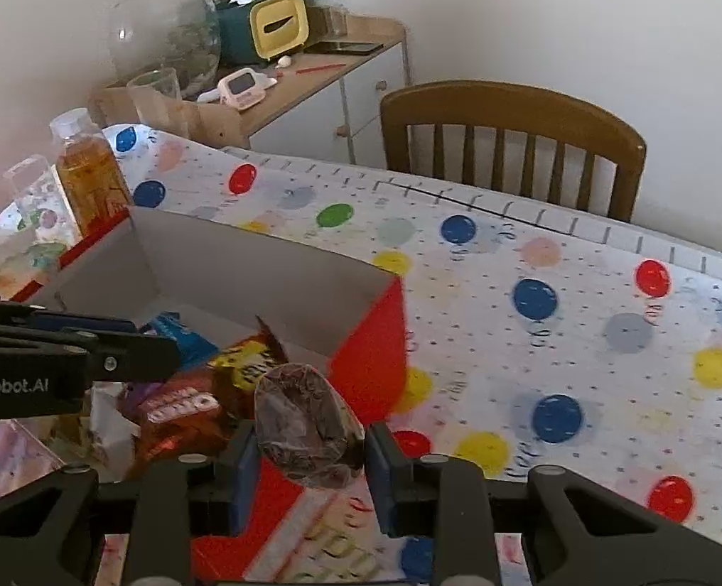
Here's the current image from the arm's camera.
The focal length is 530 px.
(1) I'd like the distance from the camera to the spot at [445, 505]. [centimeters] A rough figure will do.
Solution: Maybe 8 centimeters.
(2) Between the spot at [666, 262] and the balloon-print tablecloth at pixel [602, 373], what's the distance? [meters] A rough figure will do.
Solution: They're about 0.17 meters apart.
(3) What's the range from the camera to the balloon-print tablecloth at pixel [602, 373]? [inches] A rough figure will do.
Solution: I'd say 15 inches.
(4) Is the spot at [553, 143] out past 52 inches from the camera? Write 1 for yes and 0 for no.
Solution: 0
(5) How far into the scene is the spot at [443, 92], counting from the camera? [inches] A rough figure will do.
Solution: Depth: 32 inches.
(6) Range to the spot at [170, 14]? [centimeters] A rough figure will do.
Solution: 83 centimeters from the camera.
